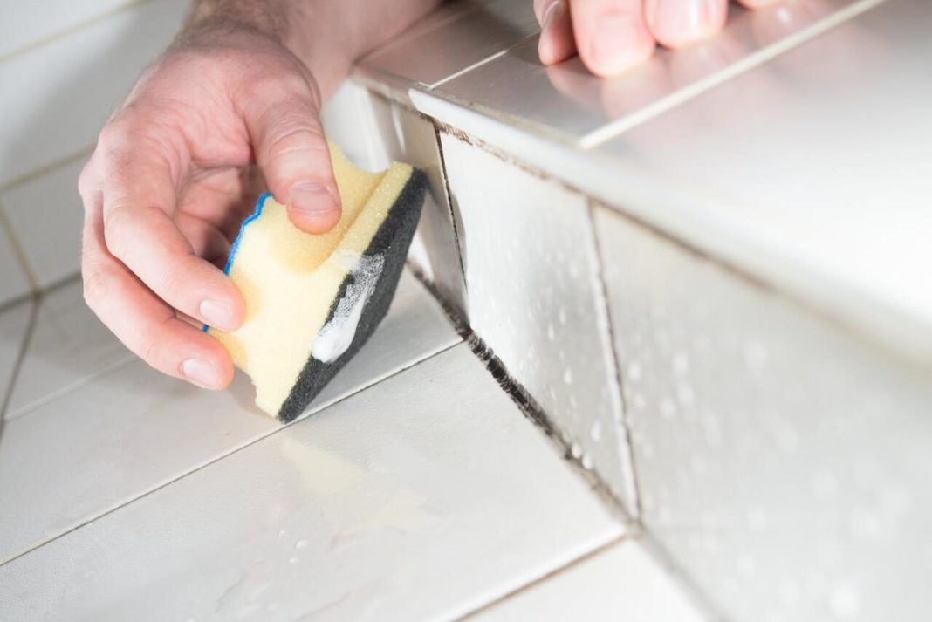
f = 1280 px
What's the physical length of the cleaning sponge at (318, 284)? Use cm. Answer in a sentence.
The span of the cleaning sponge at (318, 284) along its longest direction is 9.3 centimetres.
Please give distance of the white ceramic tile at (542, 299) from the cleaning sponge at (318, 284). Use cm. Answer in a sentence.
The cleaning sponge at (318, 284) lies at a distance from the white ceramic tile at (542, 299) of about 8.4 centimetres.
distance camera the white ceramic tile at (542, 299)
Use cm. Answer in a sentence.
Seen from the camera, the white ceramic tile at (542, 299) lies at a depth of 37.3 centimetres.
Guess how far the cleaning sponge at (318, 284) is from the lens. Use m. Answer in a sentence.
The cleaning sponge at (318, 284) is at a depth of 0.418 metres.
